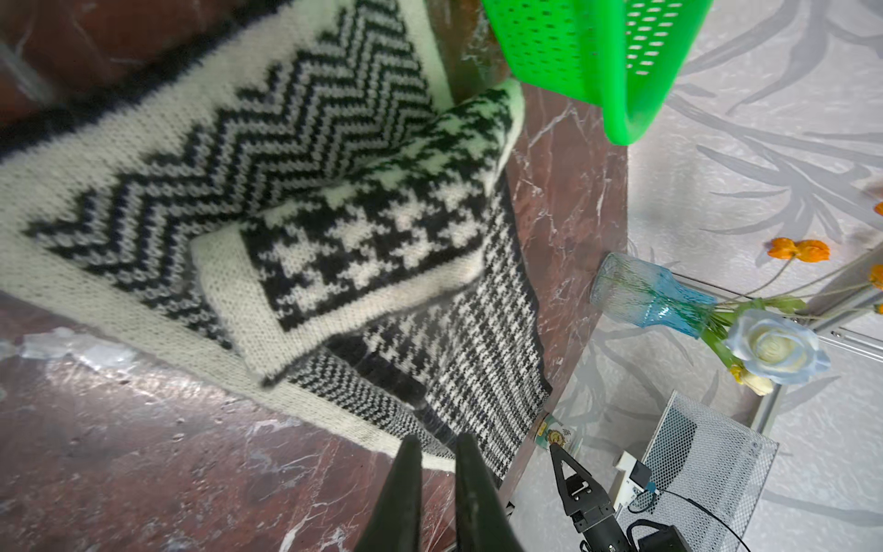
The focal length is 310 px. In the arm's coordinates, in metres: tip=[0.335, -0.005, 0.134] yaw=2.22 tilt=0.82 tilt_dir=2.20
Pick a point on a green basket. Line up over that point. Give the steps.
Green basket: pixel (602, 52)
Going straight down, the gripper lands at: (324, 343)
Error right in the picture ≈ 0.132 m
Error up in the picture ≈ 0.107 m
Picture right, in the arm's axes = (cos(yaw), sin(yaw)) = (cos(2.22), sin(2.22)) = (-0.605, 0.797)
Picture up, in the arm's axes = (-sin(yaw), cos(yaw)) = (-0.797, -0.605)
Move = error right · picture right + error up · picture up = 0.132 · (-0.605, 0.797) + 0.107 · (-0.797, -0.605) = (-0.165, 0.040) m
Target = tip + move = (0.335, -0.005) + (-0.165, 0.040) = (0.170, 0.035) m
Length of the move = √((-0.165)² + 0.040²) = 0.170 m
Lined up already (within 0.02 m)? 0.170 ≥ 0.02, so no
